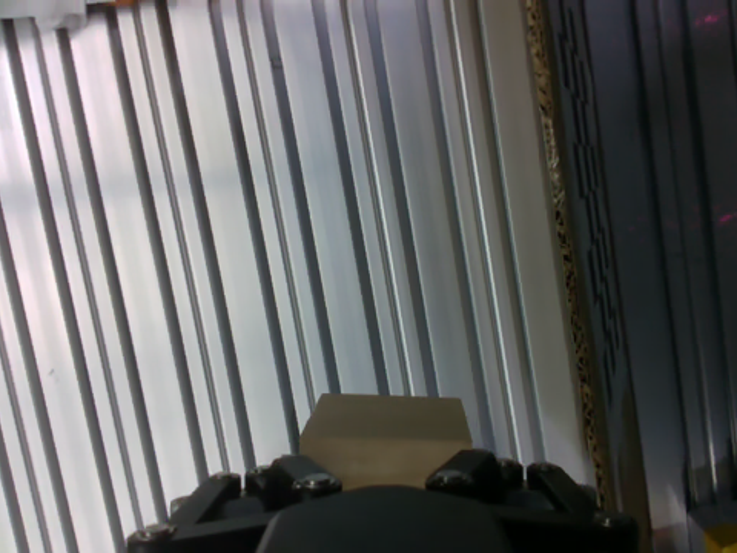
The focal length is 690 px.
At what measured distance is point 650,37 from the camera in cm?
53.5

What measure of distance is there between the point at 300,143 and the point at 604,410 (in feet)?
1.075

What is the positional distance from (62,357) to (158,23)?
27.6cm

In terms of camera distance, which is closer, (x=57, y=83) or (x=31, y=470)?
(x=57, y=83)

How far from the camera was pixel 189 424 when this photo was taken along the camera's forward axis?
58.1 centimetres

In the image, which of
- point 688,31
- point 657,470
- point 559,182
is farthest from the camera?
point 657,470

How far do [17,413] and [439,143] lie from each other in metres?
0.407

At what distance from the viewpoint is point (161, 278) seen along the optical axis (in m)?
0.567

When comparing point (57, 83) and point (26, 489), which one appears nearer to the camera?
point (57, 83)

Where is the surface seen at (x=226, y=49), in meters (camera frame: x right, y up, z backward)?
(-0.110, 0.176, -0.545)

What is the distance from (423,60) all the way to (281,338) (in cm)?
24.9

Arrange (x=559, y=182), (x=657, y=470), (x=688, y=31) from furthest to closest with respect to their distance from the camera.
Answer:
(x=657, y=470) → (x=688, y=31) → (x=559, y=182)

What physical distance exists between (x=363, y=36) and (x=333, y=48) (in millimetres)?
25

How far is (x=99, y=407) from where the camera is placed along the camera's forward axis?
0.581 metres

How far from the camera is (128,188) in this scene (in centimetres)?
55.9

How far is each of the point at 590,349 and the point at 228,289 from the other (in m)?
0.335

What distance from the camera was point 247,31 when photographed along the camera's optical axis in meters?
0.543

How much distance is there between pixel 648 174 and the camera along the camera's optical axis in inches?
21.55

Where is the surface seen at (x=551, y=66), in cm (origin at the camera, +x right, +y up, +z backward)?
(8.1, 9.2, -30.3)

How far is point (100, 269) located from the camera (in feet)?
1.860

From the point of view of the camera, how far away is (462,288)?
561 millimetres

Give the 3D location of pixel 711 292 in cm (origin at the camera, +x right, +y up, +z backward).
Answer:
(28.0, -1.3, -55.7)

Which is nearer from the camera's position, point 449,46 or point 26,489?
point 449,46
